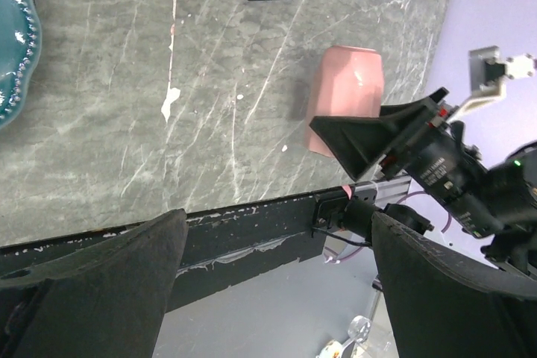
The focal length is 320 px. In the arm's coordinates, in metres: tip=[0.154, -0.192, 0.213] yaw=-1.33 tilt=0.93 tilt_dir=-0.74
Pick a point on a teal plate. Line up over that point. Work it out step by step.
Teal plate: pixel (7, 20)
Where the gripper would land: (107, 134)
Error right in the image: about -0.051 m
Error up in the image: about 0.086 m
Image right, in the arm's axes = (cos(yaw), sin(yaw)) = (cos(-1.33), sin(-1.33)) = (0.238, -0.971)
Image up, in the arm's axes = (-sin(yaw), cos(yaw)) = (0.971, 0.238)
Move = error right * image right + error up * image up = -0.051 * (0.238, -0.971) + 0.086 * (0.971, 0.238) = (0.071, 0.070) m
Goal = tip + move = (0.154, -0.192) + (0.071, 0.070) = (0.225, -0.122) m
Distance to move = sqrt(0.071^2 + 0.070^2) = 0.100 m
Lined up before moving (within 0.02 m)? 0.100 >= 0.02, so no
